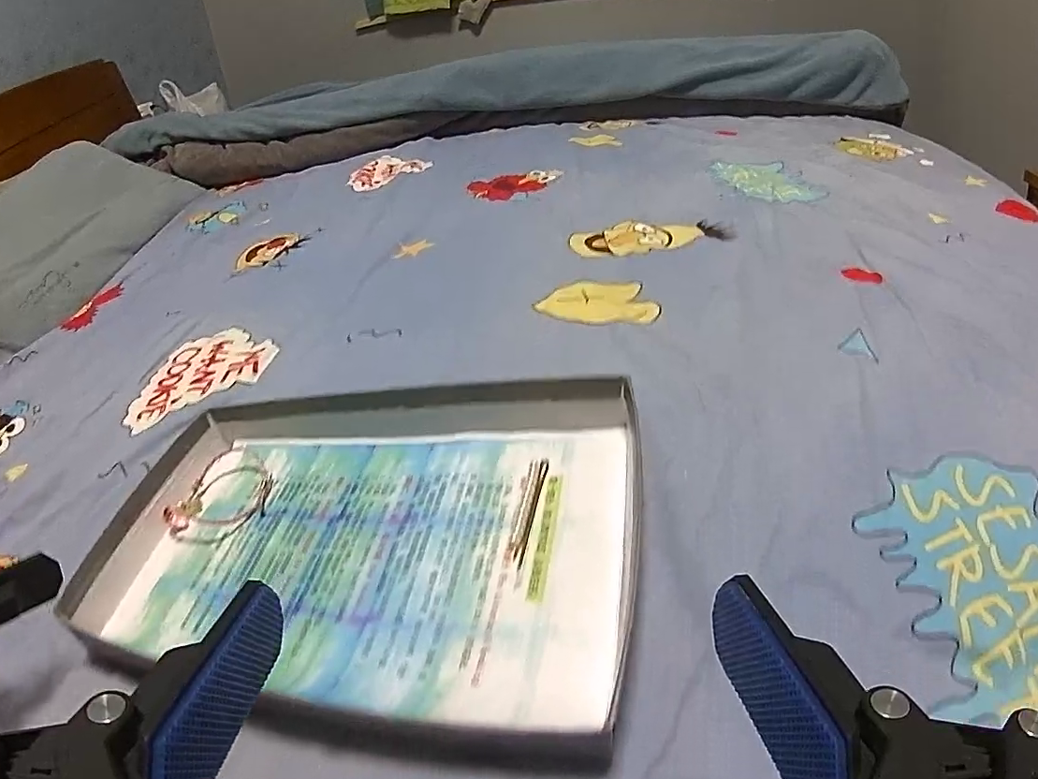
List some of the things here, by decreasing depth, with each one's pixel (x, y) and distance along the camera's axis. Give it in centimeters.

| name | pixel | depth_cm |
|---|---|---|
| blue blanket | [855, 71] | 78.7 |
| shallow gray box | [87, 602] | 26.6 |

